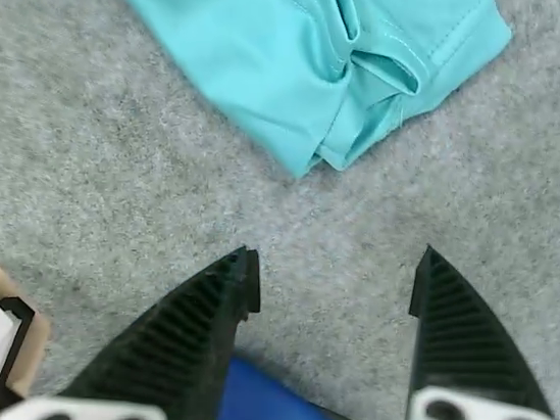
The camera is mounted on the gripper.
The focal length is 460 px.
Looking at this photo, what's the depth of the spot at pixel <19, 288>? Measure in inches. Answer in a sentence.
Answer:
Looking through the camera, the spot at pixel <19, 288> is about 10.1in away.
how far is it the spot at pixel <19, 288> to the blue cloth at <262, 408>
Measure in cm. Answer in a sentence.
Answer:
In the real scene, the spot at pixel <19, 288> and the blue cloth at <262, 408> are separated by 14.9cm, point to point.
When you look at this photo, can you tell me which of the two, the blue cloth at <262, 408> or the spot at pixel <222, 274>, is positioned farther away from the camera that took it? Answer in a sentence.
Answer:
Between the spot at pixel <222, 274> and the blue cloth at <262, 408>, the one that lies farther from the camera is the blue cloth at <262, 408>.
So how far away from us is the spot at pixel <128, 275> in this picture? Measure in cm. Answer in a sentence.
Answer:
From the lens, the spot at pixel <128, 275> is about 25.7cm away.
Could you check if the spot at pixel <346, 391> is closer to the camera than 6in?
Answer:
no
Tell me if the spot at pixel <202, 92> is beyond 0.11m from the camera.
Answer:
yes
